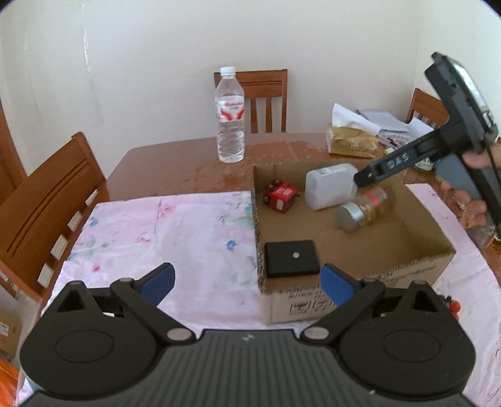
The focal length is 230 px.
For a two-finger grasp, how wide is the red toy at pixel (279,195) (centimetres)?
5.1 centimetres.
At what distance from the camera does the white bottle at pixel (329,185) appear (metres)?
0.344 metres.
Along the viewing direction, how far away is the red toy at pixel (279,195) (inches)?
14.1 inches.
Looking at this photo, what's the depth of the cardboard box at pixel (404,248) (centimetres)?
29.3 centimetres.
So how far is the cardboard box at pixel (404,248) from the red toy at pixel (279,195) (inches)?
8.5 inches.
